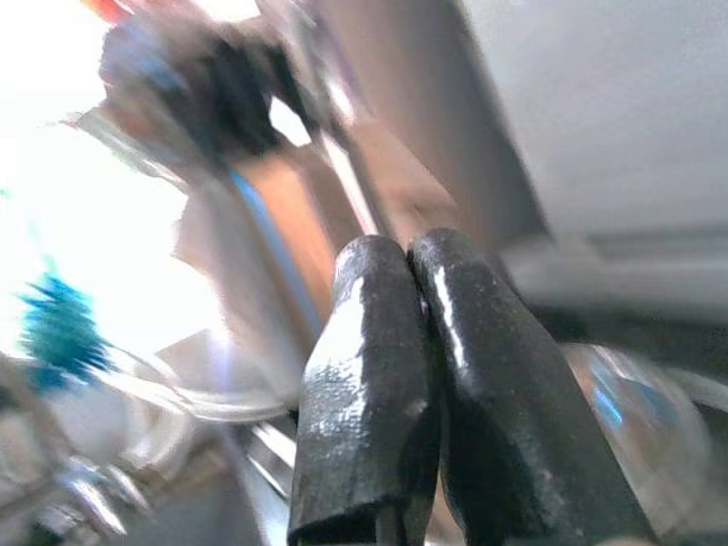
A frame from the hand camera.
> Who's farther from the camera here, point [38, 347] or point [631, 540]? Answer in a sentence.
Point [38, 347] is farther.
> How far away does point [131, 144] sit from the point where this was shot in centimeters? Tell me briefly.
Around 43.8 cm.
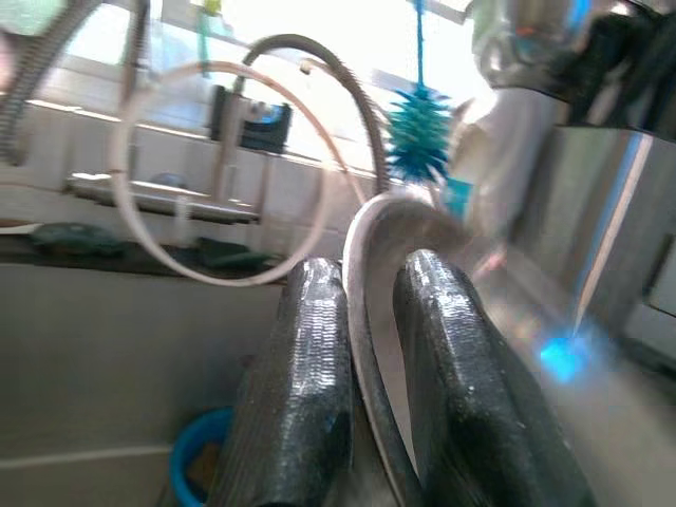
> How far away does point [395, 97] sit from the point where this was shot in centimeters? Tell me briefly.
Around 37.2 cm.
